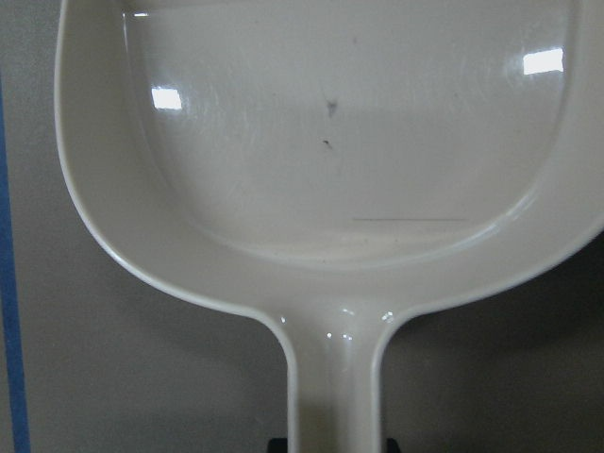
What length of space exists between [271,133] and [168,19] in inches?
3.03

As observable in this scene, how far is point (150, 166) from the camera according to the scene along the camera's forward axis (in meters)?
0.212

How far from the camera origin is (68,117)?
0.622 feet

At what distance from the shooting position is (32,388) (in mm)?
238

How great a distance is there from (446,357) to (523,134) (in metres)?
0.109

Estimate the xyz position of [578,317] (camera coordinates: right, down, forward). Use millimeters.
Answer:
(130, 42, 206)

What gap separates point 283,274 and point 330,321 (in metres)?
0.036

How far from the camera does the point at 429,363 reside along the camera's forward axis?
0.704ft

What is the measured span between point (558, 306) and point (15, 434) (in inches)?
11.51

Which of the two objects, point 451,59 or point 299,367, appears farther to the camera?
point 451,59

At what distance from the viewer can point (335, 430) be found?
0.482ft

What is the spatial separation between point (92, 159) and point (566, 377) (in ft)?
0.787

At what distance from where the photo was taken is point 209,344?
0.226m

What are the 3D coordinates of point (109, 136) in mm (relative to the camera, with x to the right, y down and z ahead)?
(-89, -43, 202)

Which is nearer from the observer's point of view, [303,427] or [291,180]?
[303,427]

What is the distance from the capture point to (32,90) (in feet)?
0.753

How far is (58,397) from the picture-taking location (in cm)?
23.7

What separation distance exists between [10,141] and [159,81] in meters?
0.090

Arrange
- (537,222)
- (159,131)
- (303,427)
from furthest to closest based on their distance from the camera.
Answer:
(159,131)
(537,222)
(303,427)

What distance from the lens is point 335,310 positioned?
15.9 centimetres

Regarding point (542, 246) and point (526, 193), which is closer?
point (542, 246)

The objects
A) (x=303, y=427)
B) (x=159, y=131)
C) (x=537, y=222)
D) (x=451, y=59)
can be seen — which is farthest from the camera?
(x=159, y=131)

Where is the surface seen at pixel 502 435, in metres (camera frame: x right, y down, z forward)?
(0.097, 0.100, 0.212)
